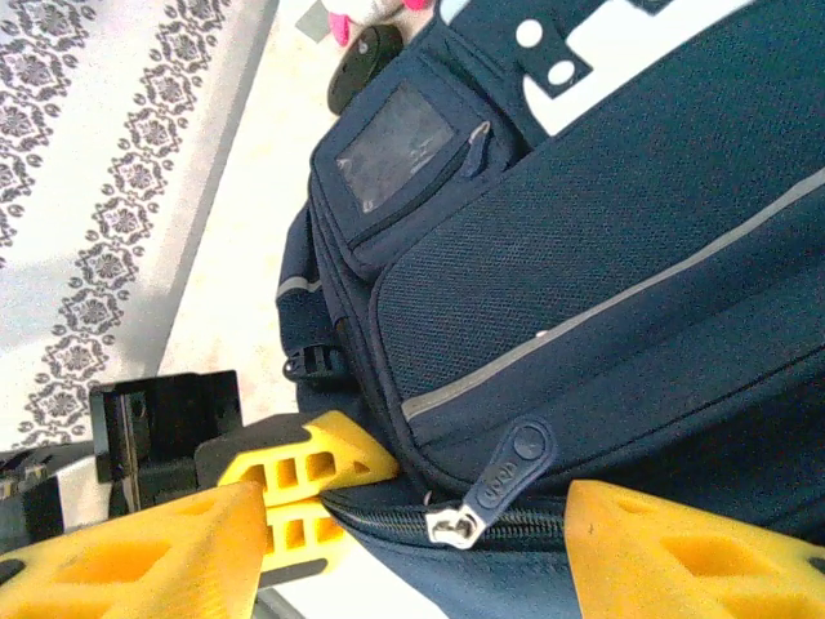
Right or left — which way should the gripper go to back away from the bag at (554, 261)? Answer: left
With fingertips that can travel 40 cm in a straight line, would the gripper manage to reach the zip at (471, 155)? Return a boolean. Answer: true
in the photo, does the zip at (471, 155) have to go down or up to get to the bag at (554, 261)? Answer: down
